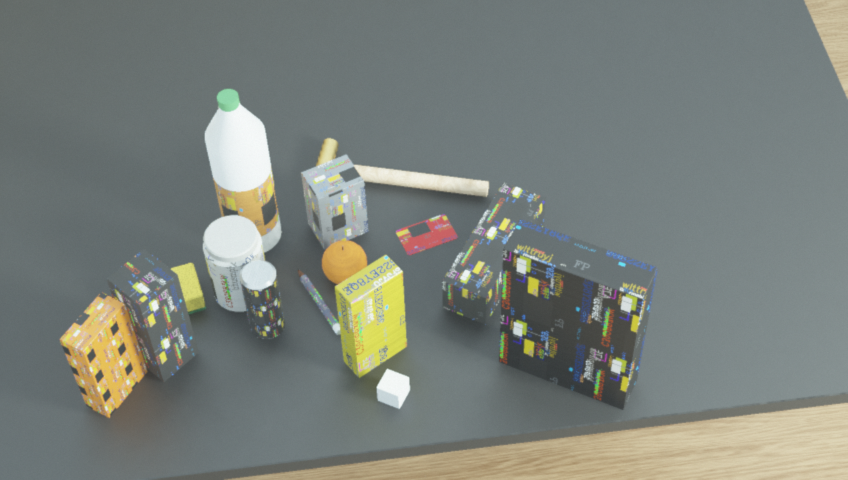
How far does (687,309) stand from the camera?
2082 millimetres

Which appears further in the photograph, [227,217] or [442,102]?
[442,102]

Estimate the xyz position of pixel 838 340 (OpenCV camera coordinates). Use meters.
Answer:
(0.616, 0.149, 2.041)

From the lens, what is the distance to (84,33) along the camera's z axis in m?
2.487

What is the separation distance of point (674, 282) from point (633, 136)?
0.307 metres

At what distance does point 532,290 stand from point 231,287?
47.1 cm

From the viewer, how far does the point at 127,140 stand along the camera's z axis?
2322 millimetres

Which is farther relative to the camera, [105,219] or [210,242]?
[105,219]

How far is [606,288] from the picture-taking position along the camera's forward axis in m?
1.778

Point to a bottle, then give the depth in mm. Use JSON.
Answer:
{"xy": [243, 167], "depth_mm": 2004}

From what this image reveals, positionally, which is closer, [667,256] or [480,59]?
[667,256]

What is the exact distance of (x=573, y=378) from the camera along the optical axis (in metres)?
1.972

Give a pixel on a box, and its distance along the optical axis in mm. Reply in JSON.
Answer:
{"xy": [335, 201], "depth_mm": 2093}

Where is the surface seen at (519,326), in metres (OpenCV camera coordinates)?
(0.135, 0.122, 1.935)

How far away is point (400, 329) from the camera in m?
2.005

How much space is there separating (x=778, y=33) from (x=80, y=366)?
4.429 feet

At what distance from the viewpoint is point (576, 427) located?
196.3cm

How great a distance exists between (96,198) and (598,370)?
0.878 meters

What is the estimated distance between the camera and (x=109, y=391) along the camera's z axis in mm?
1956
